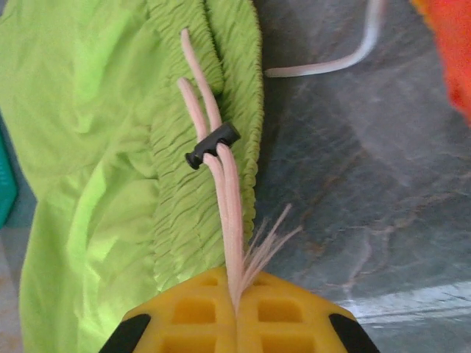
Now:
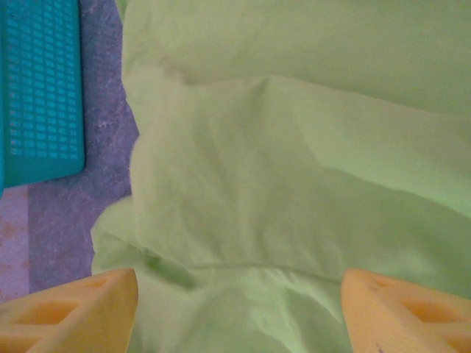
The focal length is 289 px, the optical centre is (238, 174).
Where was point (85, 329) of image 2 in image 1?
on the gripper
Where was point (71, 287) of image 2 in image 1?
on the gripper
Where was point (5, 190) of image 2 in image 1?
out of view
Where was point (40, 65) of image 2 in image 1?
out of view
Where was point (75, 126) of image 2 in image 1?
[0, 163]
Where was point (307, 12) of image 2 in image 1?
[55, 13]
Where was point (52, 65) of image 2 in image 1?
out of view
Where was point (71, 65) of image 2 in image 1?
out of view
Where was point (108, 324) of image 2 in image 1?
on the gripper
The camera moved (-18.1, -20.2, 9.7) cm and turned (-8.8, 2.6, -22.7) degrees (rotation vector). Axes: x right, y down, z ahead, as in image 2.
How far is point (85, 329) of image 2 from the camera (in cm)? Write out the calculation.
In image 1: it moves with the camera, so can't triangulate
Depth by eye ~ 6.4 cm
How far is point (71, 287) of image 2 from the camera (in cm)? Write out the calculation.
In image 1: it moves with the camera, so can't triangulate
Depth by eye ~ 7.6 cm
